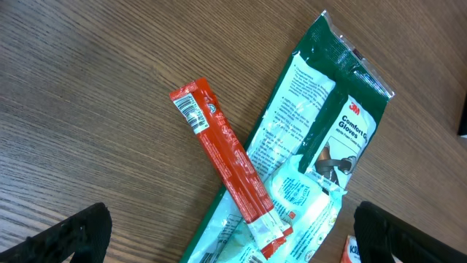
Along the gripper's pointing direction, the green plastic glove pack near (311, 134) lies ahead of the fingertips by 13.4 centimeters.
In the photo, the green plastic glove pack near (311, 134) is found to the right of the gripper.
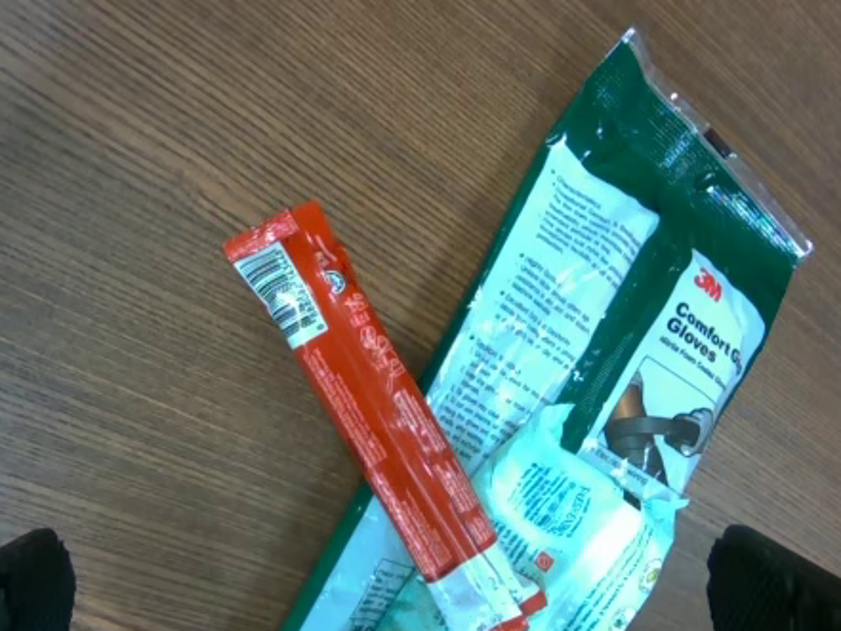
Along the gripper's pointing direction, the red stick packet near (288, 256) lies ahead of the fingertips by 11.3 centimeters.
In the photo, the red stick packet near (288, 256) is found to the left of the gripper.
